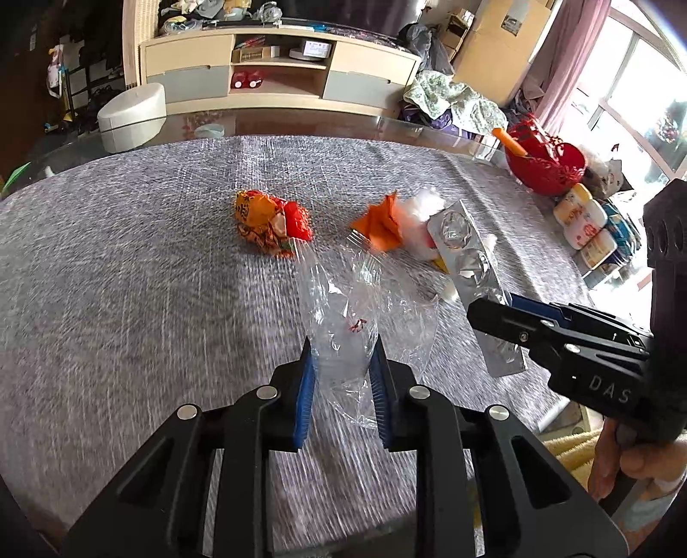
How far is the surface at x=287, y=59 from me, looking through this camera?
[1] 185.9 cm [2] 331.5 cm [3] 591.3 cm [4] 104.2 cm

4

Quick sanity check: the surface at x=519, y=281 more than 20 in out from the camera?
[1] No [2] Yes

1

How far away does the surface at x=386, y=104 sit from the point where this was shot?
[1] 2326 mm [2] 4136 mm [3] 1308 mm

3

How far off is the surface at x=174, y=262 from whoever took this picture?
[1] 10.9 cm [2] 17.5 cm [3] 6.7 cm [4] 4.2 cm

2

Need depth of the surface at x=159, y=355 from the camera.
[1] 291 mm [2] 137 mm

2

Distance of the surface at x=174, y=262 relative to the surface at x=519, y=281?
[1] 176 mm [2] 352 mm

2

